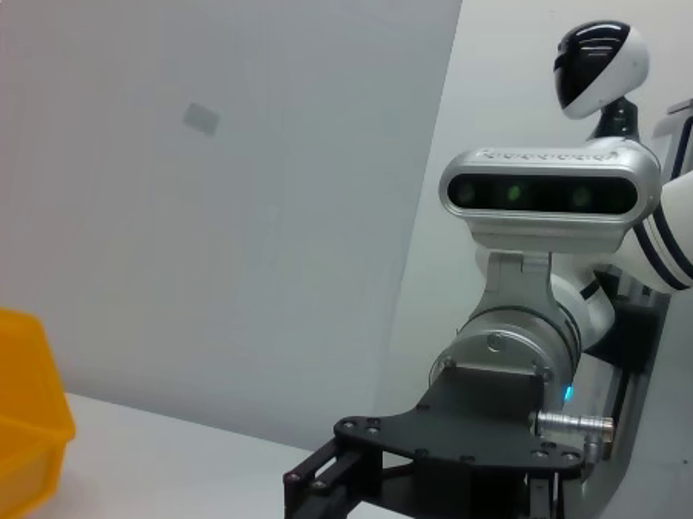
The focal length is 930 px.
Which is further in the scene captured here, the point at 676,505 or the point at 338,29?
the point at 676,505

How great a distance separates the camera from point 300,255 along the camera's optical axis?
823mm

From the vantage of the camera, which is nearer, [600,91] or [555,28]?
[600,91]

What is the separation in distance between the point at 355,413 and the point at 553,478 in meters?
0.49

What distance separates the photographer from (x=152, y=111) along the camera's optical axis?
0.82 m

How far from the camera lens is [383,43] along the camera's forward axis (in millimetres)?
807

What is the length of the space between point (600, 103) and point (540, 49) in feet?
1.55

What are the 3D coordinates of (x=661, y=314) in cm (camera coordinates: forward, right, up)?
(188.9, 61.7, -10.8)

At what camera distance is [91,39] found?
823 mm

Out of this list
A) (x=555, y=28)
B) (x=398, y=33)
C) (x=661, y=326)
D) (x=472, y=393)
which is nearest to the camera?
(x=472, y=393)

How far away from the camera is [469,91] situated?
7.917 feet

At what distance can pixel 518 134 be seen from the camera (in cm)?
241.9

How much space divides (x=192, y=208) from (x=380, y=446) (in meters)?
0.50

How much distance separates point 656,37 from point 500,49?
378mm

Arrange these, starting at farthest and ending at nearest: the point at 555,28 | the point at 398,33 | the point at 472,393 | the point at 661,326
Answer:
the point at 555,28
the point at 661,326
the point at 398,33
the point at 472,393

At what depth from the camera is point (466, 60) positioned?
2.40m

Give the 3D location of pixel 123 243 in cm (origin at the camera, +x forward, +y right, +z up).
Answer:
(83.4, -20.1, 1.5)

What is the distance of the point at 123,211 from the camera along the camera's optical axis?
83.2 cm

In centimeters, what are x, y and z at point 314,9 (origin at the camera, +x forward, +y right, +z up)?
(80.7, -2.8, 21.3)

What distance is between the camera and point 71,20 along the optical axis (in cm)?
82.3

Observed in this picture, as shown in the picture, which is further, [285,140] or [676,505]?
[676,505]

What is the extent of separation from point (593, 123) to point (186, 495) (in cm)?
196.3

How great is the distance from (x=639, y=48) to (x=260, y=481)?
1541mm
